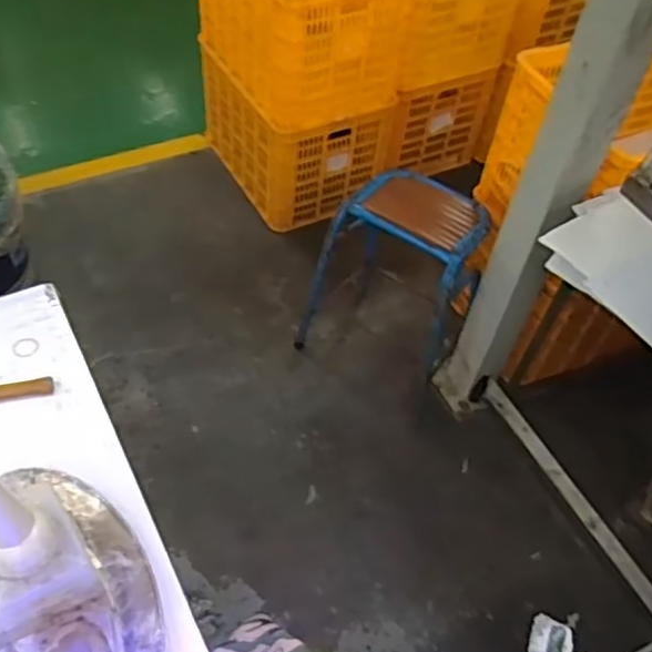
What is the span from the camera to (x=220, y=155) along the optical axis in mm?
2374

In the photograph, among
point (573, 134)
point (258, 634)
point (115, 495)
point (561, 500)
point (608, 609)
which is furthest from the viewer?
point (561, 500)

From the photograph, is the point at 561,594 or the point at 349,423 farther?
the point at 349,423

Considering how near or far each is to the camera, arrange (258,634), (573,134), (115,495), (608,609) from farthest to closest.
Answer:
(608,609)
(573,134)
(115,495)
(258,634)

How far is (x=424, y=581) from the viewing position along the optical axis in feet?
5.040

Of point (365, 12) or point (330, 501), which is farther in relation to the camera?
point (365, 12)

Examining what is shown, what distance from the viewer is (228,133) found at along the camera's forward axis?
7.569ft

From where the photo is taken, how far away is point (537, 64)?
5.125 ft

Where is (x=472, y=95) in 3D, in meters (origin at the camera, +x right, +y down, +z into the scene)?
(0.462, -0.726, 2.332)

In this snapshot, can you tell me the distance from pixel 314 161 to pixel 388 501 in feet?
3.355

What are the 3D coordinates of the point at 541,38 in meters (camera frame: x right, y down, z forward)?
(0.652, -0.870, 2.263)

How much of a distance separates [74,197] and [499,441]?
4.829 feet

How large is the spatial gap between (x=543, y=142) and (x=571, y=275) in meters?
0.291

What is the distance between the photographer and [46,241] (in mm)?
2144

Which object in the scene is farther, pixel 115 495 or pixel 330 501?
pixel 330 501

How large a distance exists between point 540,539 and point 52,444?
1.165 m

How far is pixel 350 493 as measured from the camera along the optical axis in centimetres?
166.7

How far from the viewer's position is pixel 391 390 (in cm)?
191.6

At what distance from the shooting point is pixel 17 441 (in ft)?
2.678

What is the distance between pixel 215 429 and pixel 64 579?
112.3 cm

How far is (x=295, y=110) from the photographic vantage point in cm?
197.8

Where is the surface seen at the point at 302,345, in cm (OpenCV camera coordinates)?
(-7.0, 6.0, 192.3)

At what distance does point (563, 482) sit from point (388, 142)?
1.164 meters
